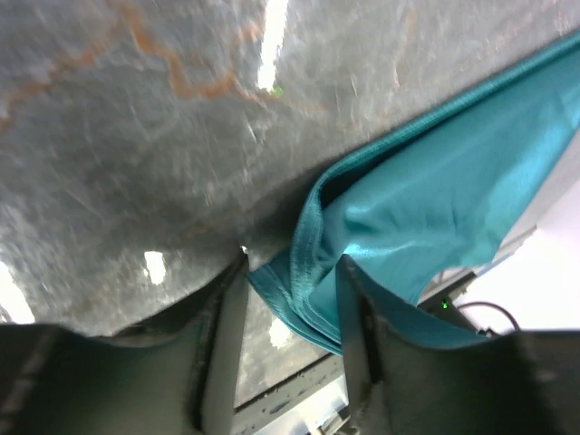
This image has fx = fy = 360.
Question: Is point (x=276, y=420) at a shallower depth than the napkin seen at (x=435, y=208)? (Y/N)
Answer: N

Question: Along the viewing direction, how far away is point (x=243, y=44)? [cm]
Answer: 8.4

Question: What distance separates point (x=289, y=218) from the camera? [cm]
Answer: 14.8

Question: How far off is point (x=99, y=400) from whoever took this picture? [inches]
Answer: 1.6

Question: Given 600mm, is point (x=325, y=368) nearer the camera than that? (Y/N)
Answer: Y

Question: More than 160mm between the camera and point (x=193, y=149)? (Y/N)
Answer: N

